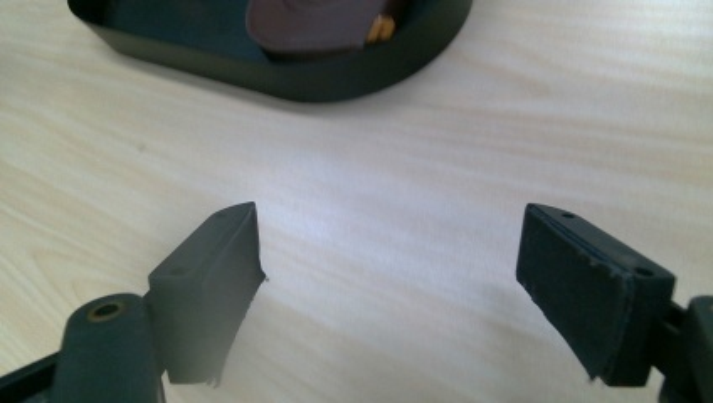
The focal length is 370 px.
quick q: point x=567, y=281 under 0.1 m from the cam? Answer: Yes.
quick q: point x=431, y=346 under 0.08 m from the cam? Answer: No.
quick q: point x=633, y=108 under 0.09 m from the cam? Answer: No.
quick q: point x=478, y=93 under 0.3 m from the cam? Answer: Yes.
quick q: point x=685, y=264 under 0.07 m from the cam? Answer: No.
